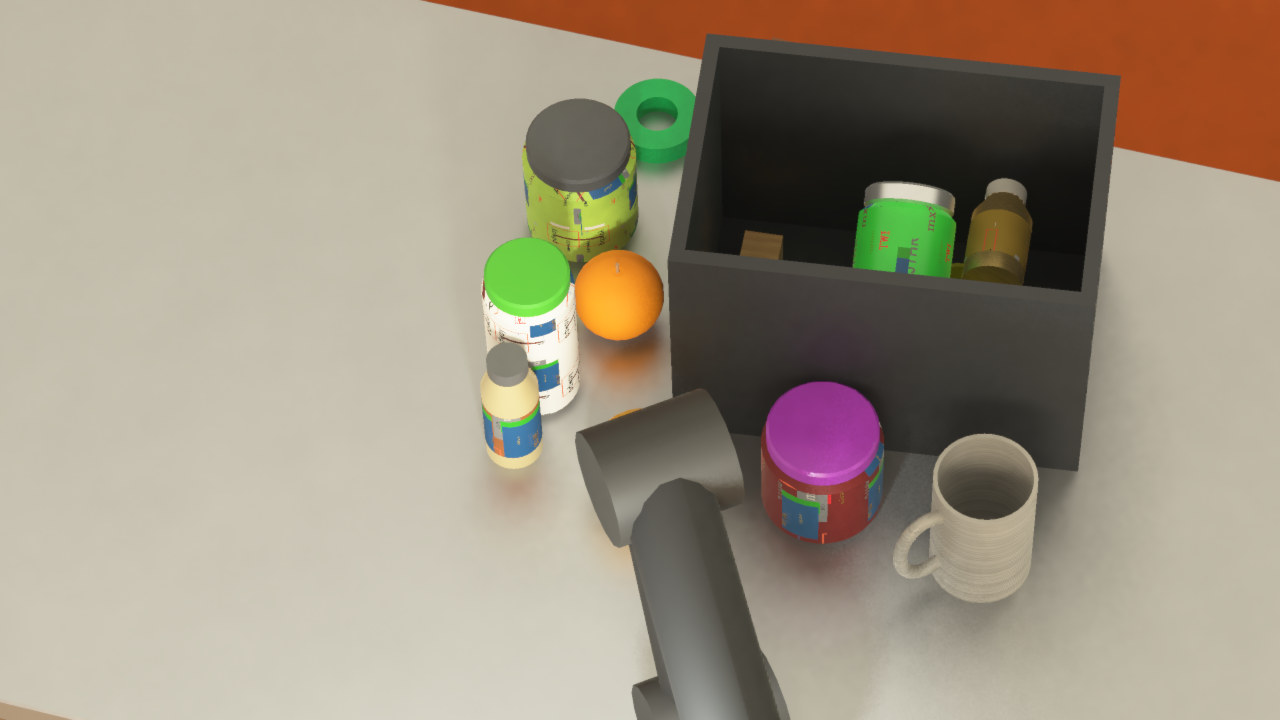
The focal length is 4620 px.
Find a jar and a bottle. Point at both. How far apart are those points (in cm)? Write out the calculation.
Jar: pixel (822, 462), depth ≈ 328.8 cm
Bottle: pixel (999, 235), depth ≈ 335.0 cm
Gap in the image plane ≈ 20.9 cm
Depth gap = 335.0 - 328.8 = 6.2 cm
Total distance = sqrt(gap in the image plane^2 + depth gap^2) = sqrt(20.9^2 + 6.2^2) = 21.8 cm
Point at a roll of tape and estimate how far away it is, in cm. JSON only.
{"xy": [653, 101], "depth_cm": 356.3}
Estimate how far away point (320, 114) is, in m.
3.58
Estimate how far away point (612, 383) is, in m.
3.44
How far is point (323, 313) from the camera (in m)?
3.48
